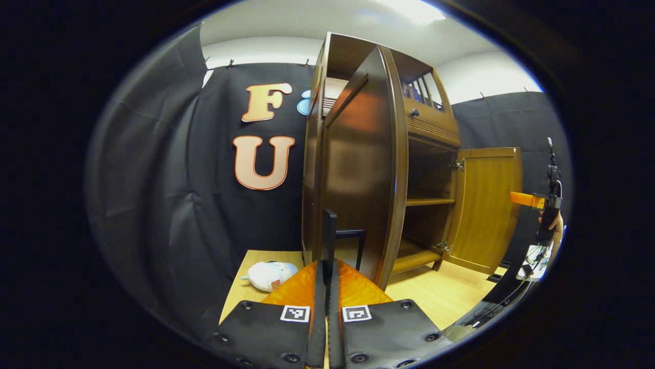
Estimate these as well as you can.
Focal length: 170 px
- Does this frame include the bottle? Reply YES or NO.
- NO
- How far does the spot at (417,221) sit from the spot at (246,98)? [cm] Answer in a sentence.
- That's roughly 120.6 centimeters.
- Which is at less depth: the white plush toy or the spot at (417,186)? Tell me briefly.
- Should be the white plush toy.
